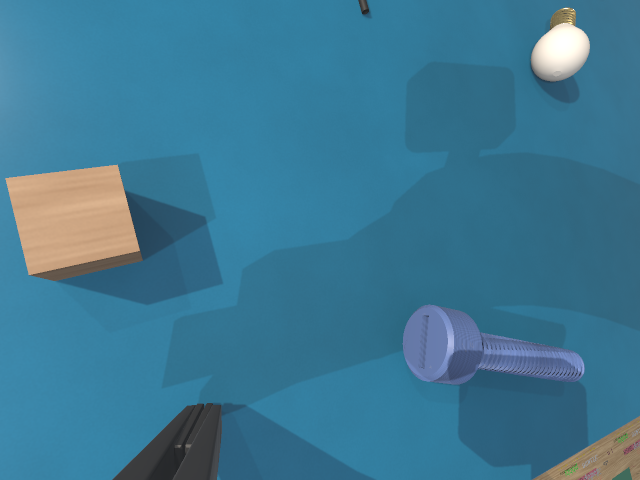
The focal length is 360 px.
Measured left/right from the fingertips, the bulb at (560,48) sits 18.1cm right.
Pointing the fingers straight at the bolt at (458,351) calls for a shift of 9.0cm right and 1.5cm up.
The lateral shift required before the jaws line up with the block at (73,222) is 2.8cm left.
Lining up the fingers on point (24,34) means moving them 6.0cm left and 12.6cm up.
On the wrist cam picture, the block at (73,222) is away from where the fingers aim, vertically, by 6.5cm up.
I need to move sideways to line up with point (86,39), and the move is 4.4cm left.
